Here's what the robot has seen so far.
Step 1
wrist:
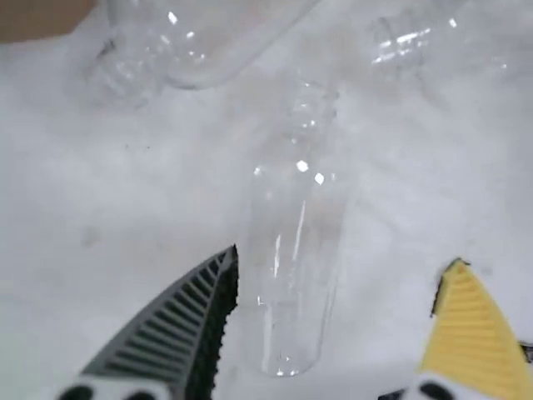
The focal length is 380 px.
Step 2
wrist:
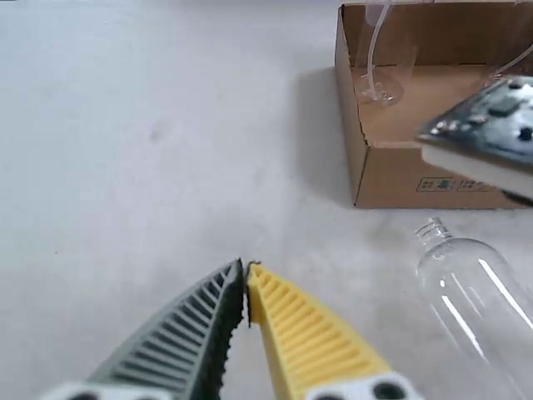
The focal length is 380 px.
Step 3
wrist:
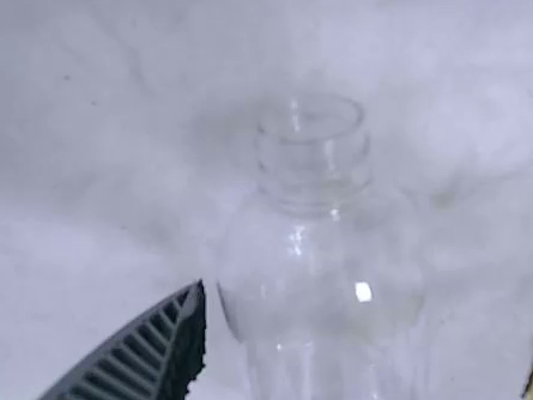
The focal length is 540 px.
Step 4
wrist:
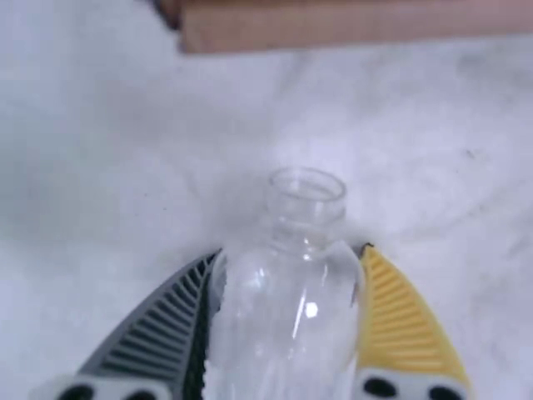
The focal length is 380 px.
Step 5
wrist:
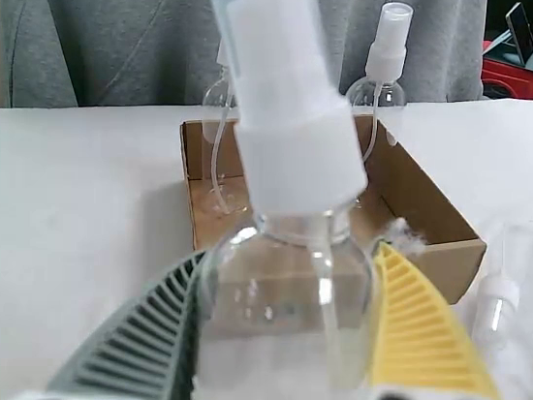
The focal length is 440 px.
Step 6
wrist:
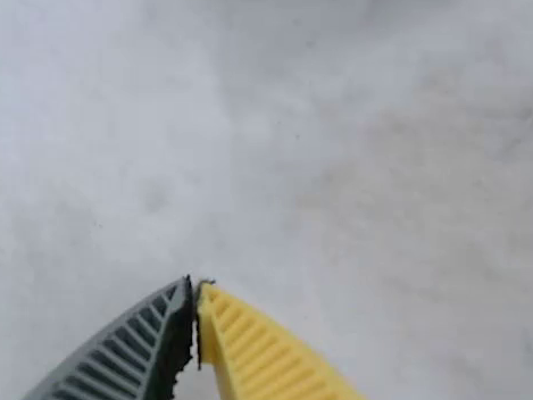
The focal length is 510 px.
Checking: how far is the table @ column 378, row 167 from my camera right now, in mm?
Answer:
The distance between the lens and the table @ column 378, row 167 is 161 mm.
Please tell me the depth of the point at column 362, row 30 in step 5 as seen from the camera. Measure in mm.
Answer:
The camera is separated from the point at column 362, row 30 in step 5 by 485 mm.
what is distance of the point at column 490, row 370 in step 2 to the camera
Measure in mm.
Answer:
In camera coordinates, the point at column 490, row 370 in step 2 has a depth of 187 mm.
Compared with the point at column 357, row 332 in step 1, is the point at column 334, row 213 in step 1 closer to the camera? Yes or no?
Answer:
yes
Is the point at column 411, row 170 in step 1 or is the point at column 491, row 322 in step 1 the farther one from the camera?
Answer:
Of the two, the point at column 411, row 170 in step 1 and the point at column 491, row 322 in step 1, the farther is the point at column 411, row 170 in step 1.
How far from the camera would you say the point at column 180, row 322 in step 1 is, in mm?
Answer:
Relative to the camera, the point at column 180, row 322 in step 1 sits at a depth of 95 mm.
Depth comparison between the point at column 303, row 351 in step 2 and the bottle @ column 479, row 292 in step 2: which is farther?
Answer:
For the point at column 303, row 351 in step 2 versus the bottle @ column 479, row 292 in step 2, the deeper object is the bottle @ column 479, row 292 in step 2.
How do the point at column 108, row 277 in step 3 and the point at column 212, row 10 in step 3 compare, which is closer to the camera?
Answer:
The nearer to the camera, of the point at column 108, row 277 in step 3 and the point at column 212, row 10 in step 3, is the point at column 212, row 10 in step 3.
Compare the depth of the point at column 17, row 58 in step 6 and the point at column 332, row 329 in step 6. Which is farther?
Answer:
Of the two, the point at column 17, row 58 in step 6 and the point at column 332, row 329 in step 6, the farther is the point at column 17, row 58 in step 6.
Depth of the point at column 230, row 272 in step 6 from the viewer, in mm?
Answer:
The camera sees the point at column 230, row 272 in step 6 at a depth of 165 mm.
